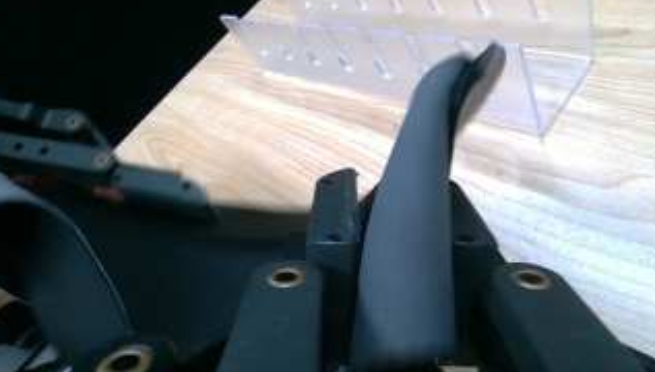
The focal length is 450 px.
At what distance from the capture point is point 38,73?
0.731 m

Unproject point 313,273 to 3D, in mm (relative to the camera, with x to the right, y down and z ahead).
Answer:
(-2, 15, 76)

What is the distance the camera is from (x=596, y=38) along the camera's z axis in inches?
10.79

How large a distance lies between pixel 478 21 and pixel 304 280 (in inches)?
11.00

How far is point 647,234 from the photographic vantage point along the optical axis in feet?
0.638

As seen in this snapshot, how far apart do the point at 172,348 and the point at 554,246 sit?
19.9cm

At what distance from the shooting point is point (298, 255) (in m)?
0.087

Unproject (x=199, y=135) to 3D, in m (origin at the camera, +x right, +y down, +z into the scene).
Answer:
(-0.124, -0.049, 0.442)

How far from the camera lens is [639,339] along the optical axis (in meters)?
0.174

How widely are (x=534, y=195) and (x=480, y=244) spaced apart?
17.5 cm

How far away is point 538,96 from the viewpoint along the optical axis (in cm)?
26.7

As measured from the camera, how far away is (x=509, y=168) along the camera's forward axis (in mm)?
250

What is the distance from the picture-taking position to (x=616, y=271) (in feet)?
0.631

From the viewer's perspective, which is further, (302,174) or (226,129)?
(226,129)

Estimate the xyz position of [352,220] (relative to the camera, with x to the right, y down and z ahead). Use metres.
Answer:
(0.005, 0.007, 0.087)

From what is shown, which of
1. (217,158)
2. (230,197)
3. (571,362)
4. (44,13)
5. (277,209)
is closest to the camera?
(571,362)

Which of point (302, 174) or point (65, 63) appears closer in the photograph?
point (302, 174)

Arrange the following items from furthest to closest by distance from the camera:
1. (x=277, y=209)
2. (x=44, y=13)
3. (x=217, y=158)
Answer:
(x=44, y=13) → (x=217, y=158) → (x=277, y=209)

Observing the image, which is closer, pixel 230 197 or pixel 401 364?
pixel 401 364

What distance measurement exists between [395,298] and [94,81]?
837 millimetres

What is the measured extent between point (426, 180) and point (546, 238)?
0.529 ft

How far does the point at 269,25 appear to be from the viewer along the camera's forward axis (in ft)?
1.202

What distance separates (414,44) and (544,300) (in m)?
0.217
